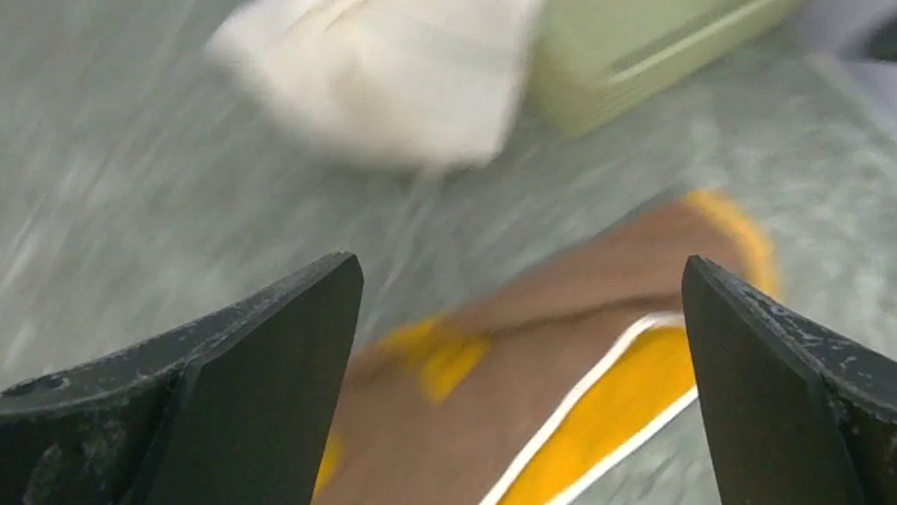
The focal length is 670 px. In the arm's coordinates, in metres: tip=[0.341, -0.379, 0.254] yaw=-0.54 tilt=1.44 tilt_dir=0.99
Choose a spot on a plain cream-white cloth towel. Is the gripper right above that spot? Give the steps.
Plain cream-white cloth towel: pixel (377, 51)
Spot straight below the gripper: (420, 453)
Error right in the image: about -0.055 m
Error up in the image: about 0.234 m
Image right, in the arm's axes = (cos(yaw), sin(yaw)) = (cos(-0.54), sin(-0.54)) = (0.858, -0.514)
Image up, in the arm's axes = (-sin(yaw), cos(yaw)) = (0.514, 0.858)
Move = error right * image right + error up * image up = -0.055 * (0.858, -0.514) + 0.234 * (0.514, 0.858) = (0.073, 0.229) m
Goal = tip + move = (0.341, -0.379) + (0.073, 0.229) = (0.414, -0.150) m
Length of the move = sqrt(0.073^2 + 0.229^2) = 0.240 m
Lined up (within 0.02 m)? 0.240 >= 0.02, so no
